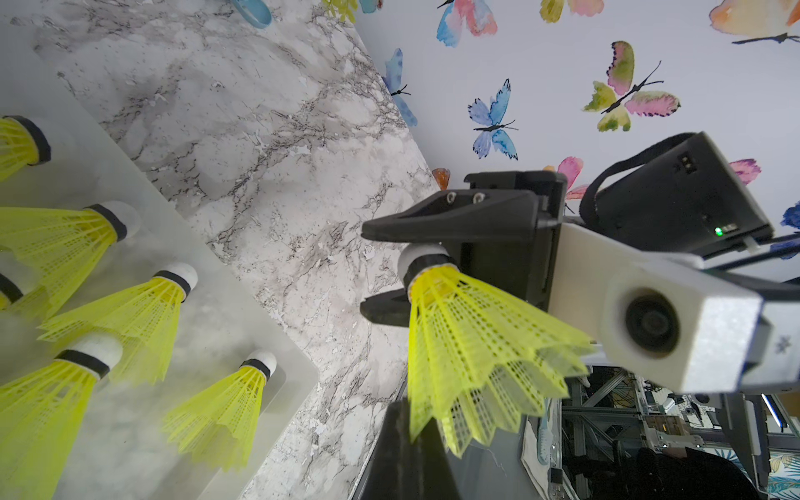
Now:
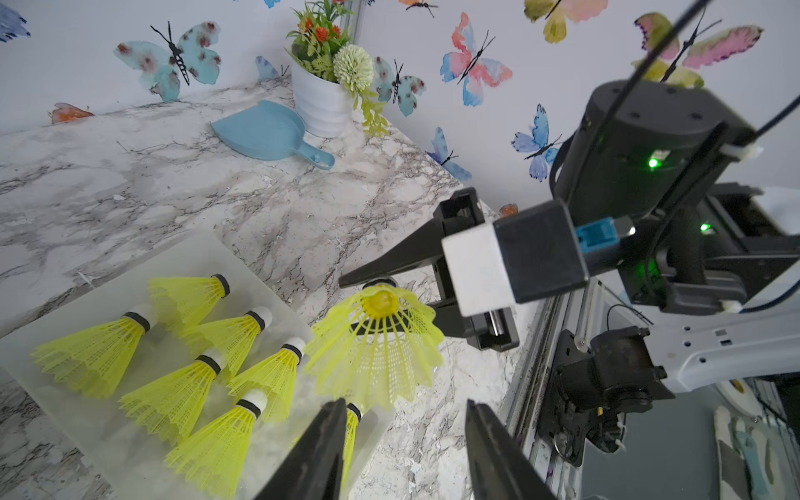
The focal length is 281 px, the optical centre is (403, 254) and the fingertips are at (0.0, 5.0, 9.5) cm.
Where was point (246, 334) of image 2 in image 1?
[90, 245]
